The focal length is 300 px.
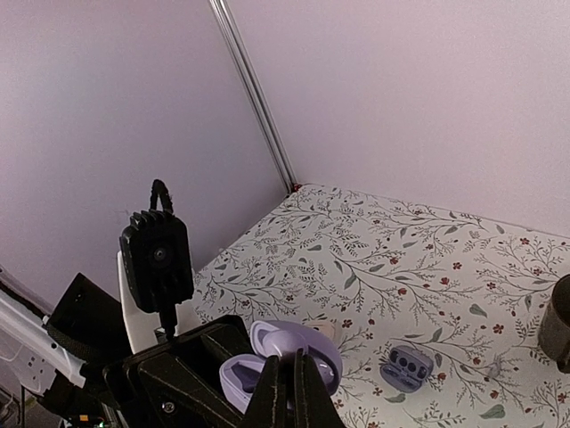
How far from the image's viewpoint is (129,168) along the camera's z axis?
0.618m

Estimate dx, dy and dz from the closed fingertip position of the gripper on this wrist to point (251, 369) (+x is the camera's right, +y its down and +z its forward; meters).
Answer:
(-0.016, 0.013, 0.020)

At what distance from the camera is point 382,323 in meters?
0.430

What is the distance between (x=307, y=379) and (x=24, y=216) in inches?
26.91

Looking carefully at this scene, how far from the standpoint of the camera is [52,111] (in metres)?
0.475

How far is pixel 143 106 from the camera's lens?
1.999ft

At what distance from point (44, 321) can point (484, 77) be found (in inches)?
25.72

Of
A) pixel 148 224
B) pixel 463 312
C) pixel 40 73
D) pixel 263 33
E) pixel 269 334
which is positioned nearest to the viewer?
pixel 269 334

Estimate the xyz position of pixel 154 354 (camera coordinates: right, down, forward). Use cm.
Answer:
(-7.3, 7.9, 14.4)

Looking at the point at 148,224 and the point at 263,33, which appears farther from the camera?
the point at 263,33

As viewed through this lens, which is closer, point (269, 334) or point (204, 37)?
point (269, 334)

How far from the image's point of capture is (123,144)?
1.960 ft

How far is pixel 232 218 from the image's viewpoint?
2.722 ft

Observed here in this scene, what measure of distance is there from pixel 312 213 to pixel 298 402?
684 mm

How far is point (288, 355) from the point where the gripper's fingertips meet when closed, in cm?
0.4

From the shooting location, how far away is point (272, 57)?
677mm

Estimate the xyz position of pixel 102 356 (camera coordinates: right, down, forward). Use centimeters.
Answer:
(-13.9, 10.9, 18.3)

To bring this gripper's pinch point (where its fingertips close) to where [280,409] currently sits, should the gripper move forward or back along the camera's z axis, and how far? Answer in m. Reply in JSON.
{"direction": "back", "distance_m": 0.030}

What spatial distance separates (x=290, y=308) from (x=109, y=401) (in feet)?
1.159

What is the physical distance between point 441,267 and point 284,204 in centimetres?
46.4

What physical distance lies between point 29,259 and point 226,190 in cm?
53.1

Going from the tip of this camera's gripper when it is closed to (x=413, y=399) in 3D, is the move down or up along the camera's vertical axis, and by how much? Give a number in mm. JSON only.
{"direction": "down", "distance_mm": 186}

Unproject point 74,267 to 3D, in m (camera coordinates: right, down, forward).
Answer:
(-0.480, 0.126, 0.564)

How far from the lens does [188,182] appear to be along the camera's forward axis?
28.53 inches

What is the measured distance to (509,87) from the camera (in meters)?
0.350

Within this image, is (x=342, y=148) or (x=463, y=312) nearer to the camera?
(x=463, y=312)

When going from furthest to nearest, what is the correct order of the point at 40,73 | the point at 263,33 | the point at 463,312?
the point at 263,33
the point at 40,73
the point at 463,312
